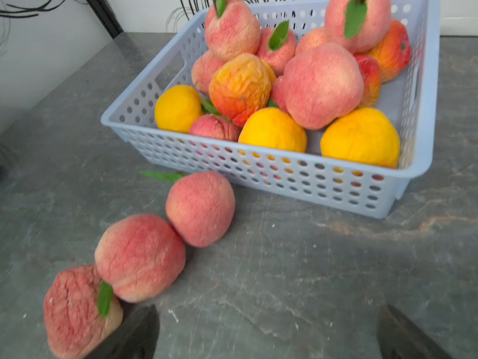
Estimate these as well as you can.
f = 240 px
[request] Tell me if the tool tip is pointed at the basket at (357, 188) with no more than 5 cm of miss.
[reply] No
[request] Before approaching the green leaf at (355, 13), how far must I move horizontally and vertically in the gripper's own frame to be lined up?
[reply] Right: 82 mm / up: 116 mm
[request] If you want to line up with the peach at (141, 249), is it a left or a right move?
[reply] Left
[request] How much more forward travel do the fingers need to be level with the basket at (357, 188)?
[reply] 116 mm
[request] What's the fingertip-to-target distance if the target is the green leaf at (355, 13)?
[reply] 254 mm
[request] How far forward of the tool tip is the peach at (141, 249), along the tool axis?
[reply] 93 mm
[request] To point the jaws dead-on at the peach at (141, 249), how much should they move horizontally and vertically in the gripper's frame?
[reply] Left: 107 mm / down: 52 mm
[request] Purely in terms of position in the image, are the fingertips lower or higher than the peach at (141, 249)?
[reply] Lower
